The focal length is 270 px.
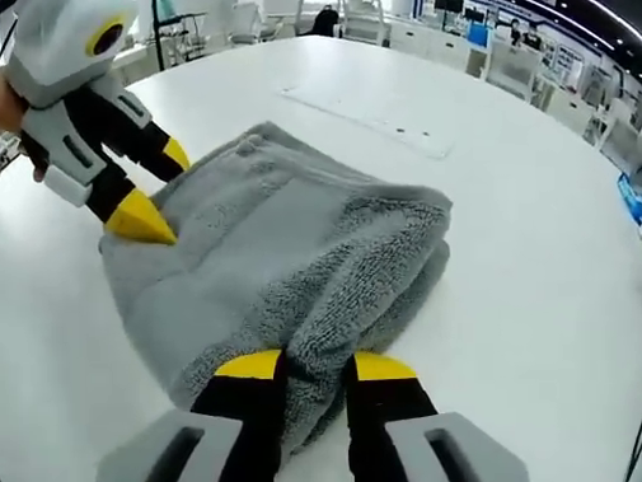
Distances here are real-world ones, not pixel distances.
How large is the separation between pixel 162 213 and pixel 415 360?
18.5 centimetres

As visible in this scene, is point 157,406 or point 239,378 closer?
point 239,378

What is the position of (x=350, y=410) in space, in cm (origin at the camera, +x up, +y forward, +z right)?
(-6.5, 8.8, 1.2)

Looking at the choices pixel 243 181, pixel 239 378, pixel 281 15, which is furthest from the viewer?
pixel 281 15

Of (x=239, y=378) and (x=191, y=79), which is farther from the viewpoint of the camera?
(x=191, y=79)

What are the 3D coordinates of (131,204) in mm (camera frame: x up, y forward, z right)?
(21, 129, -111)

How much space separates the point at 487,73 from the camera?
162.3 cm

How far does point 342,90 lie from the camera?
1.261 ft

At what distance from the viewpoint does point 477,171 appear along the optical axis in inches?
10.15

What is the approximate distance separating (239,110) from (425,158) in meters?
0.249

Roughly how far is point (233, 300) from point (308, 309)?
3.6 centimetres

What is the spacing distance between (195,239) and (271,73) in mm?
450

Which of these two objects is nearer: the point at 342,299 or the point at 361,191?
the point at 342,299

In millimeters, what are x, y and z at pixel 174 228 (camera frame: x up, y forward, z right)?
(8, 153, -92)

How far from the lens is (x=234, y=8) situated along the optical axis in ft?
7.479

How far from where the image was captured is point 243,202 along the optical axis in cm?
15.6

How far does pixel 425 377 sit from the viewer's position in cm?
12.8

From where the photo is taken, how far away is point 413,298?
141mm

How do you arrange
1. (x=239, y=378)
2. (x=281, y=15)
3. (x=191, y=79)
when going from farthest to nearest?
(x=281, y=15), (x=191, y=79), (x=239, y=378)

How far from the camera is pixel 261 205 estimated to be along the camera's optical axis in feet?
0.507

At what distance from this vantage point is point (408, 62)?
23.34 inches

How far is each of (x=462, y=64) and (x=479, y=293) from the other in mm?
2467

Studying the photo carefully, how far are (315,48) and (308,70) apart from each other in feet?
0.903
